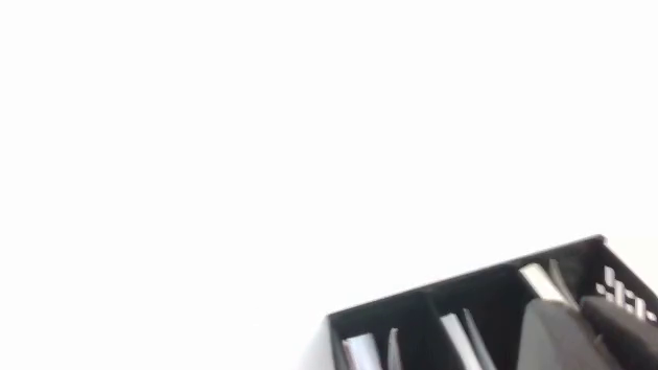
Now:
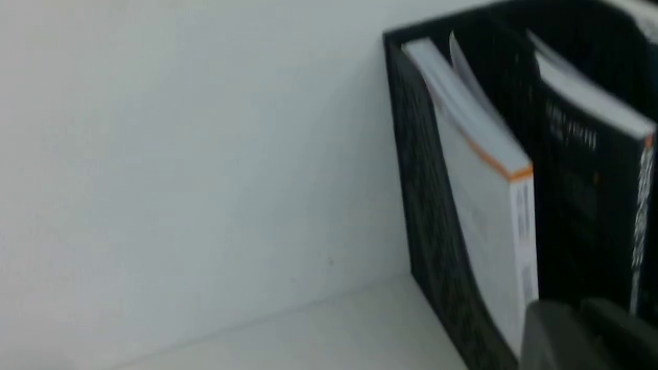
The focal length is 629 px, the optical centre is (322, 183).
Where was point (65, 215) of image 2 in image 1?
out of view
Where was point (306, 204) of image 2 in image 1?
out of view
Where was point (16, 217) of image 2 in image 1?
out of view
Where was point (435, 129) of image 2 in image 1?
out of view
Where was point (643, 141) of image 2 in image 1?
out of view
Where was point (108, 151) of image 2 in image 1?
out of view
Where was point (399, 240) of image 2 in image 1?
out of view
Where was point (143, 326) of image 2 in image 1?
out of view
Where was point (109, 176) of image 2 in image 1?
out of view
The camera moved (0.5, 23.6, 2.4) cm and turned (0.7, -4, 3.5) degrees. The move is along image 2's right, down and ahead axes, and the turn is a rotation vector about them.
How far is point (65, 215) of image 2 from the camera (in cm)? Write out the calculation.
In image 1: out of view, so can't triangulate
Depth by eye ≈ 51.1 cm
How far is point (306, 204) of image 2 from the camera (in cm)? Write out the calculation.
In image 1: out of view, so can't triangulate
Depth by eye ≈ 57.5 cm
